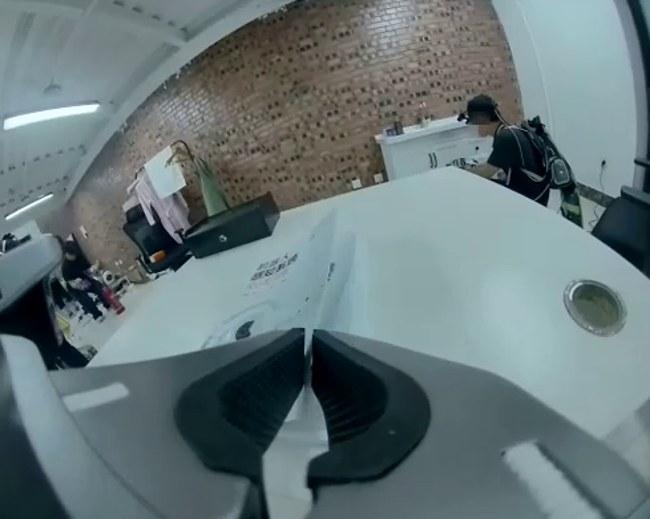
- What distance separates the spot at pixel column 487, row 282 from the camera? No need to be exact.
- approx. 17 cm
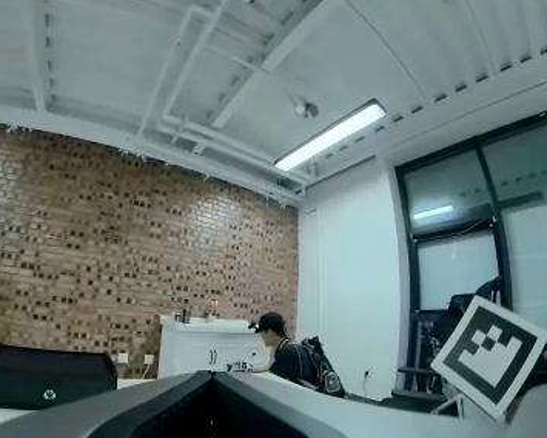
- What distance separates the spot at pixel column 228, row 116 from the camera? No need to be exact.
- approx. 218 cm
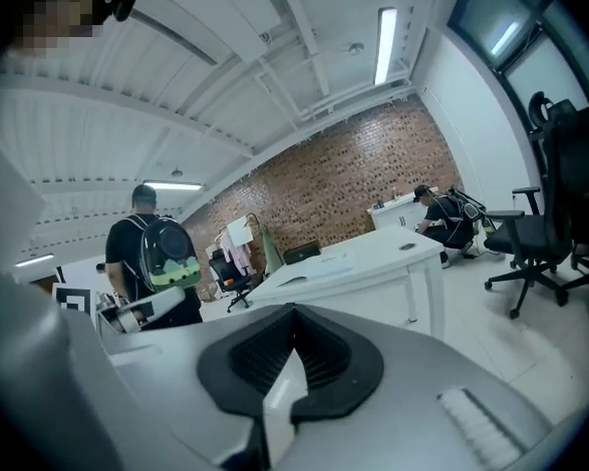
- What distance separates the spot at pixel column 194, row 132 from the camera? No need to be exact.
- approx. 158 cm
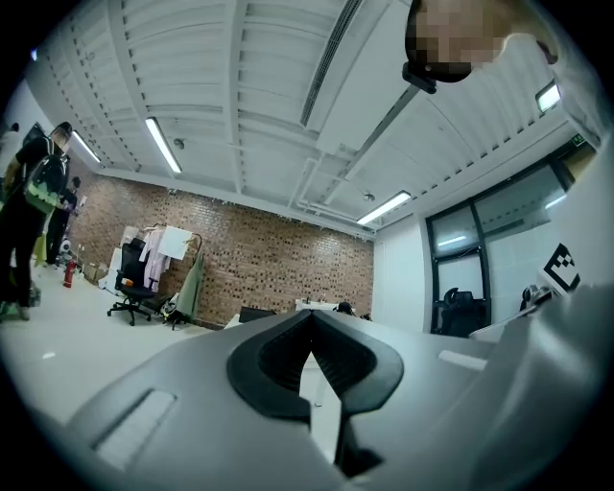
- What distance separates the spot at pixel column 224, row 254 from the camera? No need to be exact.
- approx. 244 cm
